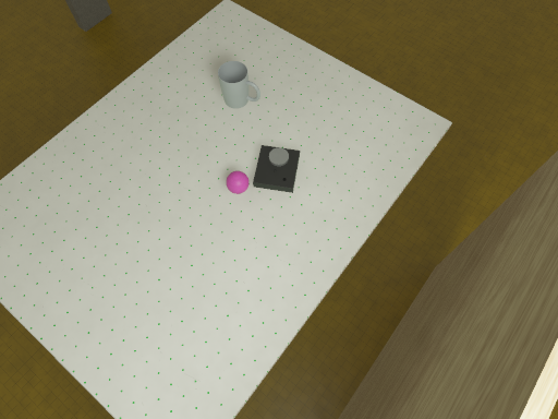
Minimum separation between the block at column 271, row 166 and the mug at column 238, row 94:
132 mm
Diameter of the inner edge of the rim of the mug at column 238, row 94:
73 mm
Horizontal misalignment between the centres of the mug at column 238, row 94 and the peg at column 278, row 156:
234 mm
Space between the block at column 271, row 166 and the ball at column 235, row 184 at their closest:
9 mm
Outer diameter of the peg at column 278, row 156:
49 mm
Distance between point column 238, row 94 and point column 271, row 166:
215 mm
